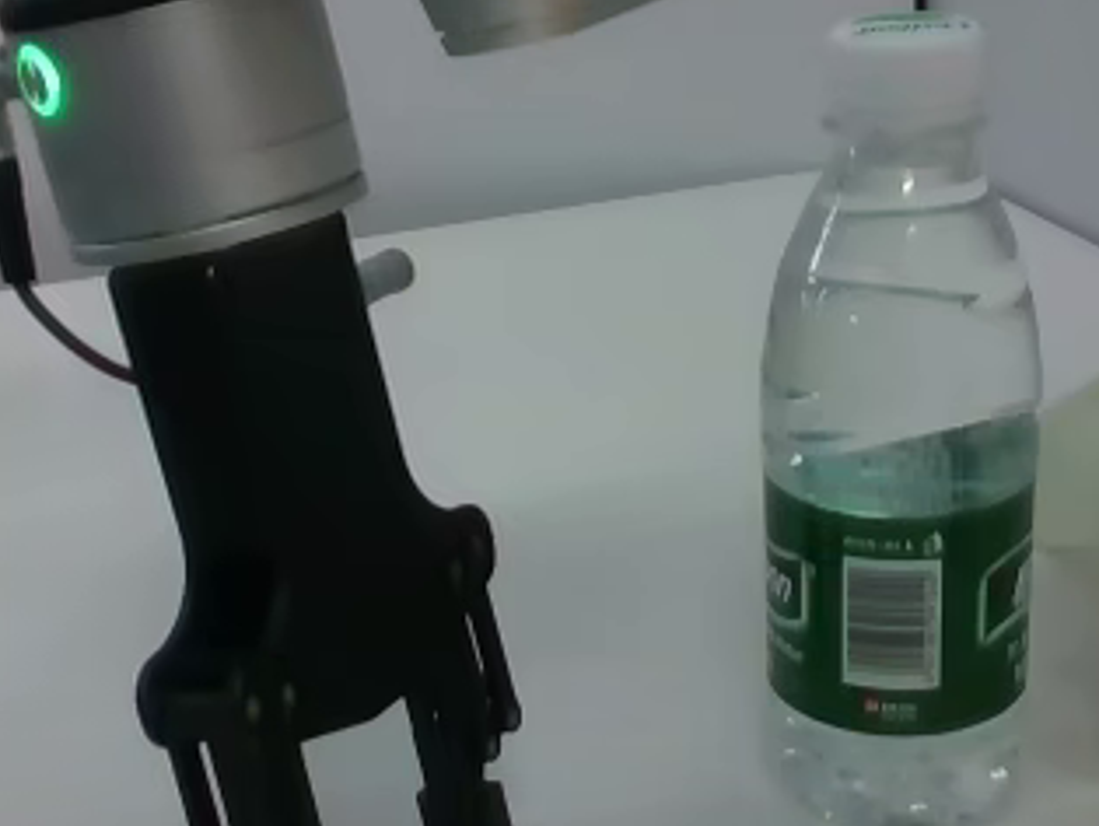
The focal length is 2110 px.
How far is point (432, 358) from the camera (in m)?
0.787
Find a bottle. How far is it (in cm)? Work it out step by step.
Position in the image: (901, 341)
Edge pixels: (764, 423), (1034, 423)
Apparent size = 1034 − 764 = 270 px
Actual size ≈ 5.6 cm
Depth = focal length × actual size ÷ apparent size = 2110 × 5.6 ÷ 270 = 43.8 cm
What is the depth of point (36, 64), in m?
0.365
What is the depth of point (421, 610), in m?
0.419
